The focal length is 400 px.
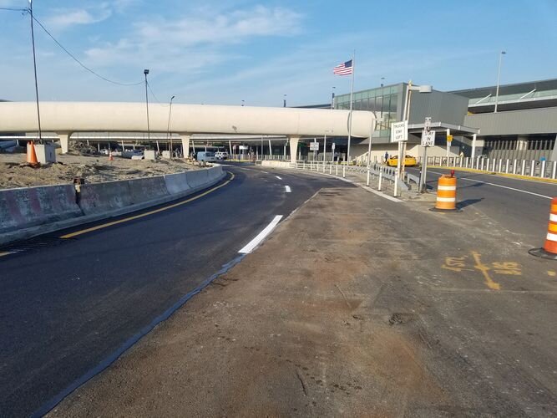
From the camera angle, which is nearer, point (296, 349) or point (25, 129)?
point (296, 349)

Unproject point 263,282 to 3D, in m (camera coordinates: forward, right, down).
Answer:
(5.67, -0.21, 1.04)

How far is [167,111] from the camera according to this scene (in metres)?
59.3

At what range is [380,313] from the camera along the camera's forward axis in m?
4.63

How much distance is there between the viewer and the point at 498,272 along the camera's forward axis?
20.8 feet

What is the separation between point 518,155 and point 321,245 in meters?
52.5

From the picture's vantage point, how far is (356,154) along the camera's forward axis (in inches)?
2682

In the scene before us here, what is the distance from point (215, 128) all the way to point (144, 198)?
4781 centimetres

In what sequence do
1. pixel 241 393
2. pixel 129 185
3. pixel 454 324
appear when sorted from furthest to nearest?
pixel 129 185 → pixel 454 324 → pixel 241 393

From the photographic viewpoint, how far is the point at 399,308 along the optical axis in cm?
479

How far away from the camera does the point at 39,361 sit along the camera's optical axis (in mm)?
3482

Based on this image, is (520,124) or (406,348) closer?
(406,348)

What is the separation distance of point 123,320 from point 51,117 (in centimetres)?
6327

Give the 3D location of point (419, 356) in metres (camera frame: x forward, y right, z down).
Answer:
(3.66, 1.28, 1.33)

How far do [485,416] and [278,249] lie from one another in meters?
5.14

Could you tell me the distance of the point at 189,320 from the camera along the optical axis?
4.37 meters

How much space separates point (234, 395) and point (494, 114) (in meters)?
57.4

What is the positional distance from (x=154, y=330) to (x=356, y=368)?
203cm

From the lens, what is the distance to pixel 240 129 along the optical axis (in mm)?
60938

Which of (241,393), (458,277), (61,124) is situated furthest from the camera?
(61,124)

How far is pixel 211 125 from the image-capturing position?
198ft

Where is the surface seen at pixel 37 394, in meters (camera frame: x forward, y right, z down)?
(3.03, -1.80, 1.38)

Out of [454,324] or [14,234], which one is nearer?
[454,324]
